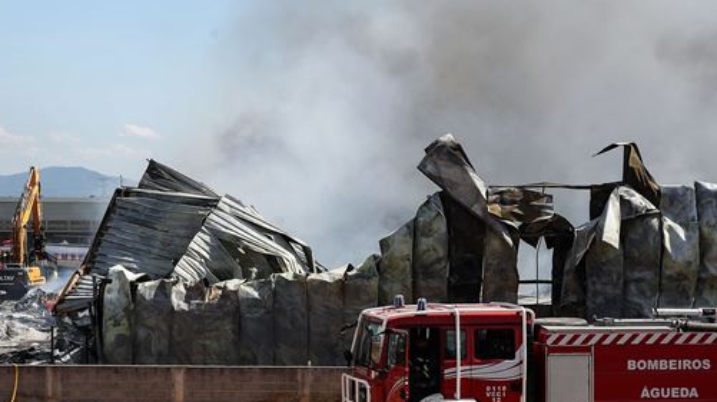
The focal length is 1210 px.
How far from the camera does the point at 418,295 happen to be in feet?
85.9

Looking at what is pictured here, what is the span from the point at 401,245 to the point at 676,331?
11590 millimetres

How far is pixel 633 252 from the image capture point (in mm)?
26214

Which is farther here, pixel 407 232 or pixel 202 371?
pixel 407 232

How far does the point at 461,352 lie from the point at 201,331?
11984 mm

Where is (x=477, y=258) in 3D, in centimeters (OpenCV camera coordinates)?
(261, 126, 2681)

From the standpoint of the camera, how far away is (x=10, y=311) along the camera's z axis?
40857mm

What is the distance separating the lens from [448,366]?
14775mm

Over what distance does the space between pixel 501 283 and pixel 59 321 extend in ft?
35.2

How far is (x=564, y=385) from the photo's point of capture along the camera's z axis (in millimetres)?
14909

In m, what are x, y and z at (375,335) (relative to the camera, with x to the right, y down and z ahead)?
(0.21, 1.66, 15.00)

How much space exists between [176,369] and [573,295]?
930 centimetres

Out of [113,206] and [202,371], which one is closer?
[202,371]

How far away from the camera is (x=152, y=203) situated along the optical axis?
31191 mm

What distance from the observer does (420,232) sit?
2653cm

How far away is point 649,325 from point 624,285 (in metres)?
11.0

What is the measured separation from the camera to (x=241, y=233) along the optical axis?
30.7 meters

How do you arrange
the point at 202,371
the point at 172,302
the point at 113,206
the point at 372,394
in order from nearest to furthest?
the point at 372,394, the point at 202,371, the point at 172,302, the point at 113,206

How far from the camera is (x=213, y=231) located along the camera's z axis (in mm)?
30334

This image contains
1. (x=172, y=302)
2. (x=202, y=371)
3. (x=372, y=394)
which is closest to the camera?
(x=372, y=394)

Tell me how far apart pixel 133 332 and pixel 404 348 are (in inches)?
489

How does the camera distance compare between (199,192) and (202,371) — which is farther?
(199,192)

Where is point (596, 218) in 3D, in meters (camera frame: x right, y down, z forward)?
(5.48, 0.40, 28.26)
